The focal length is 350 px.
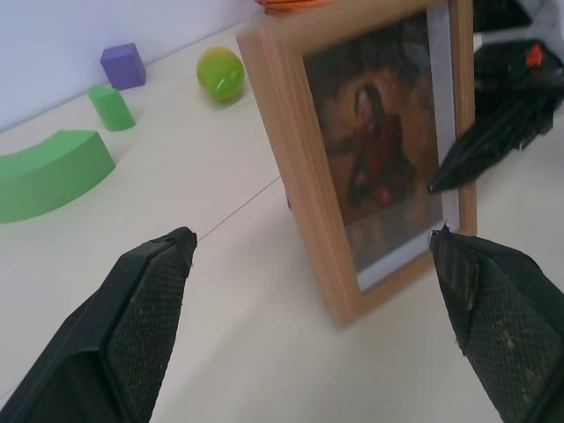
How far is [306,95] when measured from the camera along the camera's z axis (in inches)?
5.70

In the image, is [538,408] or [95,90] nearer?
[538,408]

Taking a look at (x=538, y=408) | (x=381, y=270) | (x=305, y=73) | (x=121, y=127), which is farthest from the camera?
(x=121, y=127)

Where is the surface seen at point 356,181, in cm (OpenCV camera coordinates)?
(3.8, -1.6, 18.0)

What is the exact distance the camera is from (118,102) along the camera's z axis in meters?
0.451

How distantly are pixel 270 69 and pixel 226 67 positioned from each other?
34.8 cm

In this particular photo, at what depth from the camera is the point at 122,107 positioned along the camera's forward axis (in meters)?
0.455

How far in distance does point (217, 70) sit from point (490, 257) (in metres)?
0.442

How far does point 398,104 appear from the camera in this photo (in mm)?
177

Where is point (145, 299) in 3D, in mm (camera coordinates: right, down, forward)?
(-27, 17, 69)

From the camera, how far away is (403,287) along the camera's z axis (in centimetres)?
22.1

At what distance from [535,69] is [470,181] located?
7.1 cm

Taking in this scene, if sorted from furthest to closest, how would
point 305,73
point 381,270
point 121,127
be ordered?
point 121,127 → point 381,270 → point 305,73

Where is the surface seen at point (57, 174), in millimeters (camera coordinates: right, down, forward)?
(-229, -39, 350)

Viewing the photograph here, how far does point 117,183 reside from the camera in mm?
377

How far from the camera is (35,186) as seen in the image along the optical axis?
34.3cm

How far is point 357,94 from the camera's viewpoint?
0.164 meters

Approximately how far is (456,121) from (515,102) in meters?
0.039

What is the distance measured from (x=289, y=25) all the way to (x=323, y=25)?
0.016 metres

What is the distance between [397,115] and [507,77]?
0.074m

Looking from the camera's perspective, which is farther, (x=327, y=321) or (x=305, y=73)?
(x=327, y=321)

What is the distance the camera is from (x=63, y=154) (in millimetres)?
347

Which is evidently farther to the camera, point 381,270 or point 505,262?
point 381,270
